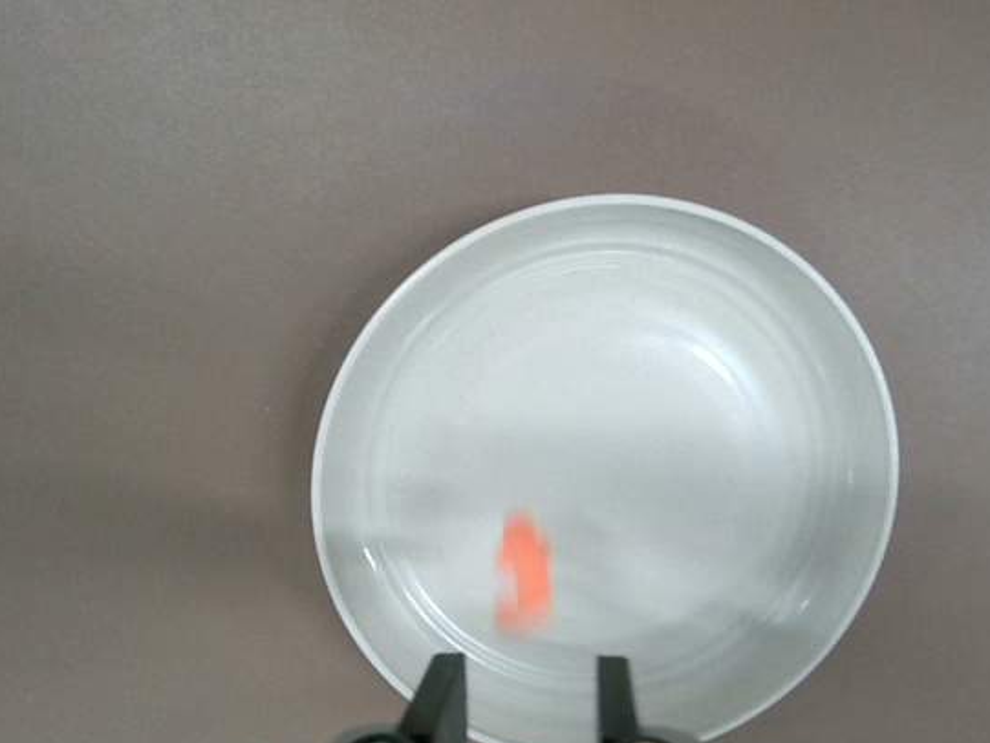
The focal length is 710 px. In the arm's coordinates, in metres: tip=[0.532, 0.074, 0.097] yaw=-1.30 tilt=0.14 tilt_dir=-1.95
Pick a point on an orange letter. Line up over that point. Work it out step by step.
Orange letter: at (524, 573)
Spot straight below the gripper: (517, 553)
Error right in the picture ≈ 0.002 m
Error up in the picture ≈ -0.009 m
Picture right, in the arm's axes = (cos(yaw), sin(yaw)) = (cos(-1.30), sin(-1.30)) = (0.267, -0.964)
Picture up, in the arm's axes = (-sin(yaw), cos(yaw)) = (0.964, 0.267)
Move = error right × picture right + error up × picture up = 0.002 × (0.267, -0.964) + (-0.009) × (0.964, 0.267) = (-0.008, -0.004) m
Goal = tip + move = (0.532, 0.074) + (-0.008, -0.004) = (0.524, 0.070) m
Length of the move = √((-0.008)² + (-0.004)²) = 0.009 m
Lined up before moving (within 0.02 m)? 0.009 < 0.02, so yes
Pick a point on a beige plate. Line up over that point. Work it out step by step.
Beige plate: at (723, 405)
Spot straight below the gripper: (517, 553)
Error right in the picture ≈ 0.075 m
Error up in the picture ≈ 0.052 m
Picture right, in the arm's axes = (cos(yaw), sin(yaw)) = (cos(-1.30), sin(-1.30)) = (0.267, -0.964)
Picture up, in the arm's axes = (-sin(yaw), cos(yaw)) = (0.964, 0.267)
Move = error right × picture right + error up × picture up = 0.075 × (0.267, -0.964) + 0.052 × (0.964, 0.267) = (0.070, -0.058) m
Goal = tip + move = (0.532, 0.074) + (0.070, -0.058) = (0.602, 0.016) m
Length of the move = √(0.070² + (-0.058)²) = 0.091 m
Lined up before moving (within 0.02 m)? 0.091 ≥ 0.02, so no
